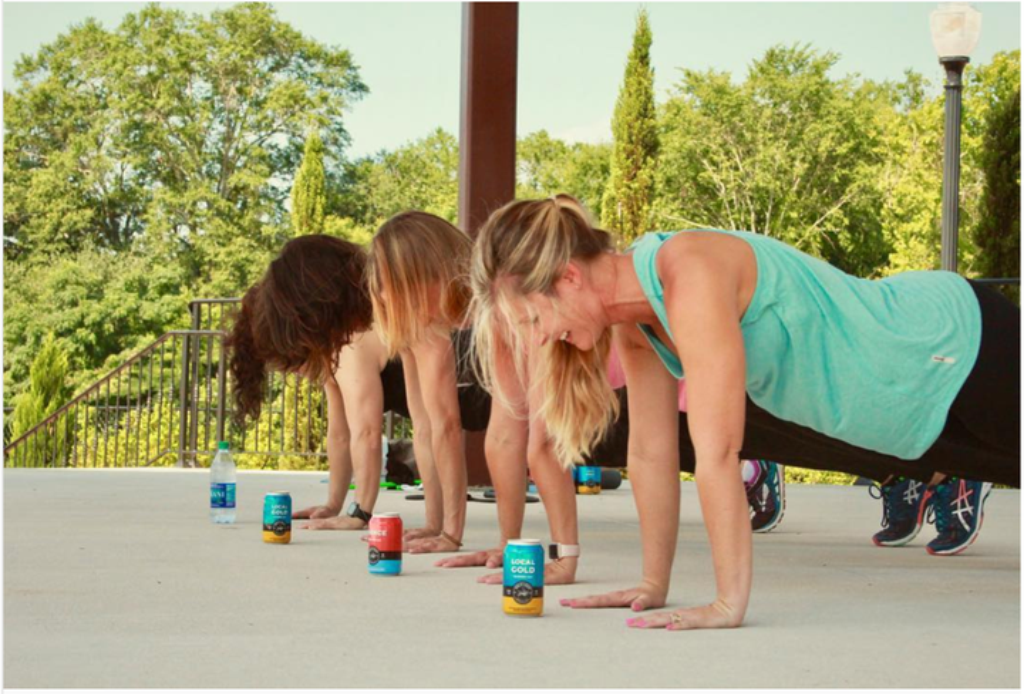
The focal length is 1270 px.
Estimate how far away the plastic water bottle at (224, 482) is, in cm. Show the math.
Endpoints: (223, 440), (223, 524)
True size ≈ 30.2 cm
Apparent size = 524 - 440 = 84 px
Depth = focal length × true size / apparent size = 1270 × 30.2 / 84 = 456.6 cm
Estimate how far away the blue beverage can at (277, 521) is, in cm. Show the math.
Endpoints: (277, 492), (276, 543)
True size ≈ 15.3 cm
Apparent size = √((277 - 276)² + (543 - 492)²) = 51 px
Depth = focal length × true size / apparent size = 1270 × 15.3 / 51 = 381.0 cm
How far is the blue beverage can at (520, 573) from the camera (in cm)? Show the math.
Endpoints: (524, 538), (523, 617)
True size ≈ 14.8 cm
Apparent size = √((524 - 523)² + (617 - 538)²) = 79 px
Depth = focal length × true size / apparent size = 1270 × 14.8 / 79 = 237.9 cm
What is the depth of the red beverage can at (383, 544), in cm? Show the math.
Endpoints: (386, 513), (385, 575)
True size ≈ 15.0 cm
Apparent size = √((386 - 385)² + (575 - 513)²) = 62 px
Depth = focal length × true size / apparent size = 1270 × 15.0 / 62 = 307.3 cm
